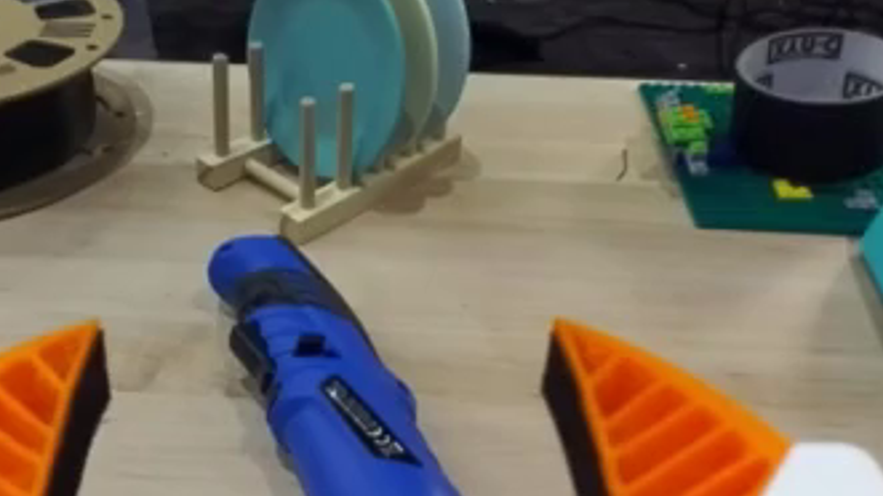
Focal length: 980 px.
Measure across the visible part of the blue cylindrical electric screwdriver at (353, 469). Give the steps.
Real size ≈ 4.2 cm
Edge pixels: (307, 492), (419, 437)
Size in pixels = √((419 − 307)² + (492 − 437)²) = 125 px
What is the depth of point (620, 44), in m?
2.711
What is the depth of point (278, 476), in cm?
37.1
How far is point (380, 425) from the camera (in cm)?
33.3
